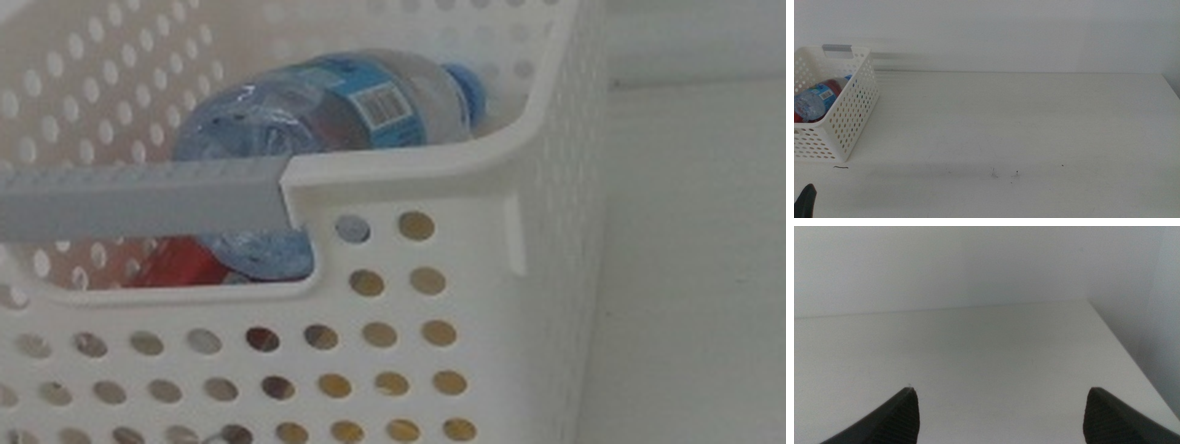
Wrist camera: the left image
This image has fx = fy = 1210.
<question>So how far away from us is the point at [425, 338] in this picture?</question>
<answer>Around 0.291 m.</answer>
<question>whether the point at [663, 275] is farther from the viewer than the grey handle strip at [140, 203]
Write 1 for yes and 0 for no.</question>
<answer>1</answer>
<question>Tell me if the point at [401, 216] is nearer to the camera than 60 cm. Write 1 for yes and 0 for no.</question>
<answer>1</answer>
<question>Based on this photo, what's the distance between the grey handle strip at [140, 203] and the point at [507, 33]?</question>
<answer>0.274 m or so.</answer>
